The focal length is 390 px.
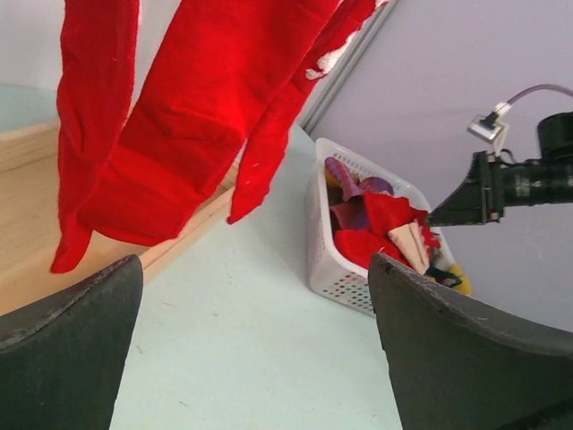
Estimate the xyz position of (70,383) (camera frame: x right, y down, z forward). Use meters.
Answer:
(-0.052, 0.041, 0.089)

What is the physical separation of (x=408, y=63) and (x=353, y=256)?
556mm

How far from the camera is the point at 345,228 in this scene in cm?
59.8

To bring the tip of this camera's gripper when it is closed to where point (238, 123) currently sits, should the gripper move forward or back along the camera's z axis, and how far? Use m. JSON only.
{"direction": "forward", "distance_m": 0.080}

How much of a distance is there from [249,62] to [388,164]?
777 mm

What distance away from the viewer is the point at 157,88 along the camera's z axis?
0.677ft

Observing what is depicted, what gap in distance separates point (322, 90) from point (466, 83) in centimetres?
33.5

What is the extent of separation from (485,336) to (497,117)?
0.559 meters

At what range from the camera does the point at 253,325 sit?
48.5cm

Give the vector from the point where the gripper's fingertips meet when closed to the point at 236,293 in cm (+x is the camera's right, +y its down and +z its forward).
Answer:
(-5.4, 8.6, 35.8)

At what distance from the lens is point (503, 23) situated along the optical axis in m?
0.759

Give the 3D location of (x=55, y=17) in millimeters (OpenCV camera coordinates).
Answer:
(-328, -281, 522)

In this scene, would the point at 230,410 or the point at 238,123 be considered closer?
the point at 238,123

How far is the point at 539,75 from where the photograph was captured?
28.82 inches

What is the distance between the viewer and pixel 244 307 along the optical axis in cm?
49.7

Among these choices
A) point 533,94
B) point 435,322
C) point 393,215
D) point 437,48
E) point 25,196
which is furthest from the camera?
point 437,48

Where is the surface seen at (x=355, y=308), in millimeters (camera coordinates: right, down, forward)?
(106, 145, 602)

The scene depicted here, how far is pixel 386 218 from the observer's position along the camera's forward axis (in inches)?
23.01

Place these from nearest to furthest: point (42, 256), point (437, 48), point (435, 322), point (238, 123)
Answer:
point (435, 322) → point (238, 123) → point (42, 256) → point (437, 48)

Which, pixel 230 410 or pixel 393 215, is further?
pixel 393 215

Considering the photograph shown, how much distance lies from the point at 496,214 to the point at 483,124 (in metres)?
0.128

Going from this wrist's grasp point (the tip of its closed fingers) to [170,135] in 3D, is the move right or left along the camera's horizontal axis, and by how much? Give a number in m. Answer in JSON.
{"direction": "left", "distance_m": 0.057}

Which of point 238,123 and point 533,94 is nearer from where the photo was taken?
point 238,123

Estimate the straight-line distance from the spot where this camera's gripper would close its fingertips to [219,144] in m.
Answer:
0.107

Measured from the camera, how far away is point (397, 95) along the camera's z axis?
910 mm

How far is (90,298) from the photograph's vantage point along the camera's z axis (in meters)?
0.100

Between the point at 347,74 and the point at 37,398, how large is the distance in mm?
1001
